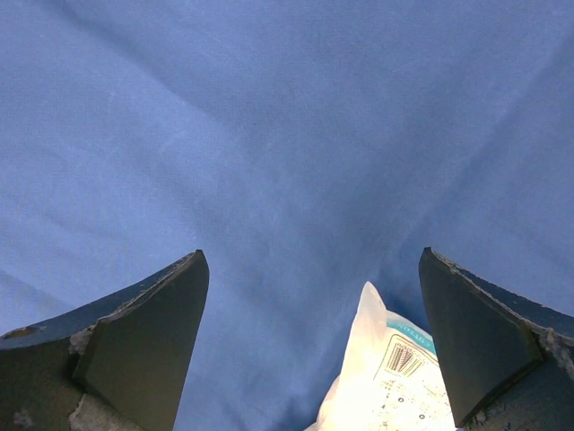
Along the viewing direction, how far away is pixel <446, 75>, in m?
0.211 m
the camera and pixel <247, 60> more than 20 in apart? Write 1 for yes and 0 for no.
0
